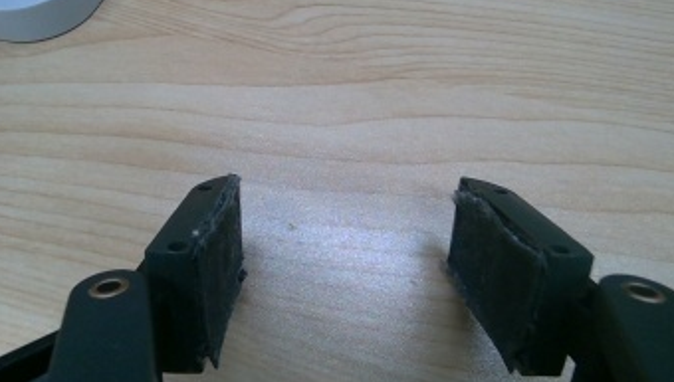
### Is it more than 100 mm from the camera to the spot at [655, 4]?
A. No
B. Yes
B

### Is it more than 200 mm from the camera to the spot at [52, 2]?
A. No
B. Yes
A

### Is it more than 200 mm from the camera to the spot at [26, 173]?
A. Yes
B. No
B

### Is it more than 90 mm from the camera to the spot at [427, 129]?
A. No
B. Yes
B

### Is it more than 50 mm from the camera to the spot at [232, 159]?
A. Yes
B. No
A

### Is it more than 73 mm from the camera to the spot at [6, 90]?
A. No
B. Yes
B

